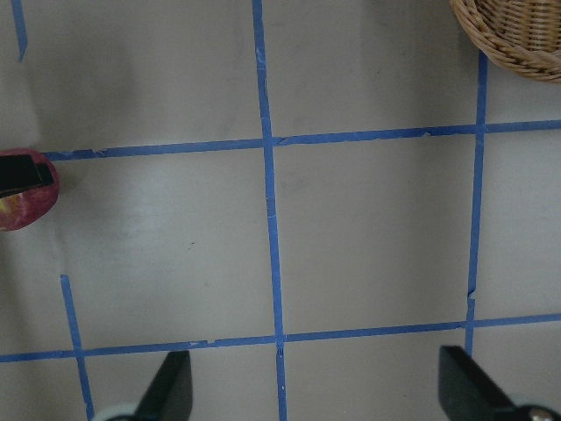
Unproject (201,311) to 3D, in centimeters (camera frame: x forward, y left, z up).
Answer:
(48.9, 9.7, -12.2)

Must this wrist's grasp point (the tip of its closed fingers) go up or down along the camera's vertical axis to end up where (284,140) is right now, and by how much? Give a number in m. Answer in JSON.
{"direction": "up", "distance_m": 0.134}

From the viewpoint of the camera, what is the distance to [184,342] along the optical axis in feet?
1.633

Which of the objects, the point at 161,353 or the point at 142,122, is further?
the point at 161,353

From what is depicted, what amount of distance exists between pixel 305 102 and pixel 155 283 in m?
0.270

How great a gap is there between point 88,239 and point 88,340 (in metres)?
0.128

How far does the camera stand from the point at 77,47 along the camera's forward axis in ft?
1.368

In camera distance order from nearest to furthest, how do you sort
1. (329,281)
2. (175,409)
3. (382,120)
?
(175,409), (382,120), (329,281)

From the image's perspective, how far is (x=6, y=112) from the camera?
42.9 centimetres

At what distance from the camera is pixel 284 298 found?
0.489 meters

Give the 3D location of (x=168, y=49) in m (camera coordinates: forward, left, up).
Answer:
(0.420, 0.117, 0.166)

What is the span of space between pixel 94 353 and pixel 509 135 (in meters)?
0.550

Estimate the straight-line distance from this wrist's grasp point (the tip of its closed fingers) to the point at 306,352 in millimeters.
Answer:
366

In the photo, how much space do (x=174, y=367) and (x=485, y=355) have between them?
0.502 metres

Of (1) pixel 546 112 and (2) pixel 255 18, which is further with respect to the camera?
(1) pixel 546 112

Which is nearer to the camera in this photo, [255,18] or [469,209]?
[255,18]

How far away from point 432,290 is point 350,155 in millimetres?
195

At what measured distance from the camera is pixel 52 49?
1.366 ft

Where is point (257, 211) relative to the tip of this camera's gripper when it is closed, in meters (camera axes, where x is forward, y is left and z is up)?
(0.303, 0.040, 0.056)

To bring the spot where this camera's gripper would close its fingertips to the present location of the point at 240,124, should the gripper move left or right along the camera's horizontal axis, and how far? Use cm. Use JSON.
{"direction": "left", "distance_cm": 5.7}

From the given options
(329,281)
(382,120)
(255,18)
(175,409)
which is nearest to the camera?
(175,409)

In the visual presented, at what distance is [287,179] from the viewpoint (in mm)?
456

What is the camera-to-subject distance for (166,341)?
19.56 inches

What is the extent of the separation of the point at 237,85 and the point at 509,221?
34.9cm

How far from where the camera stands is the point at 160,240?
18.39 inches

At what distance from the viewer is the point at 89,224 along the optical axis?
0.460 m

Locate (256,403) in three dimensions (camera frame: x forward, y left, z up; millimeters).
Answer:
(521, 33, -247)
